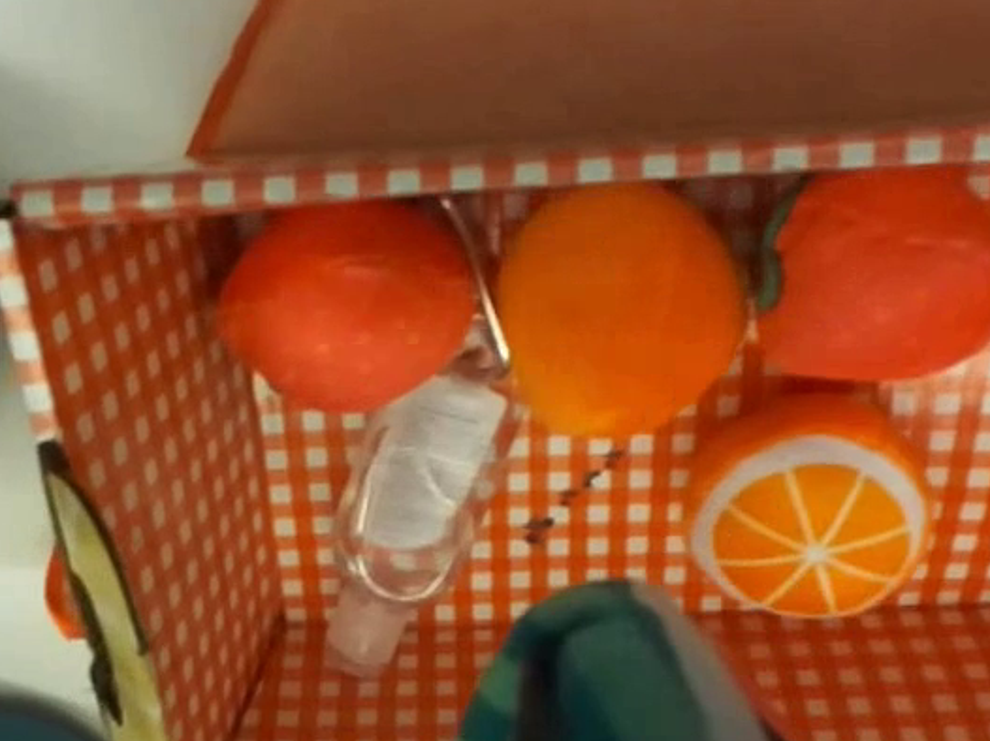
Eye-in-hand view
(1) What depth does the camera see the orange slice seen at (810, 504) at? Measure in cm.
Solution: Approximately 31.8 cm
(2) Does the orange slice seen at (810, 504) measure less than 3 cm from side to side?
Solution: No
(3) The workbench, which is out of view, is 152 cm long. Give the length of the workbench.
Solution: The workbench is 152 cm long.
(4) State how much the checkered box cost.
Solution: I can't tell the price of the box from the photo.
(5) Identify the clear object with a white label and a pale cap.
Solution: It is a small transparent plastic bottle.
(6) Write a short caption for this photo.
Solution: Toy fruit in a checkered box
